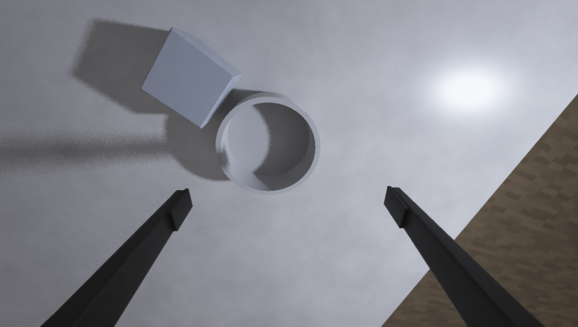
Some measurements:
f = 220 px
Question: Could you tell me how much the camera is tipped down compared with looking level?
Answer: 66 deg

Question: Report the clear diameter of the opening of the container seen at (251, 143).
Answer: 6.8 cm

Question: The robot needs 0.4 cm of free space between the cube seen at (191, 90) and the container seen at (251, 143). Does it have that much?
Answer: yes

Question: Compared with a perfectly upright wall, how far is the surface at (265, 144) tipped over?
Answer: 90 deg

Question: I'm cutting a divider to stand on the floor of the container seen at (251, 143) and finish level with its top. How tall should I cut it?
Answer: 2.6 cm

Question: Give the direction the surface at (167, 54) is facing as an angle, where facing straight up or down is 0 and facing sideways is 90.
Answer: 0 deg

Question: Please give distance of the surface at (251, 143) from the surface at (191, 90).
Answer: 6.5 cm

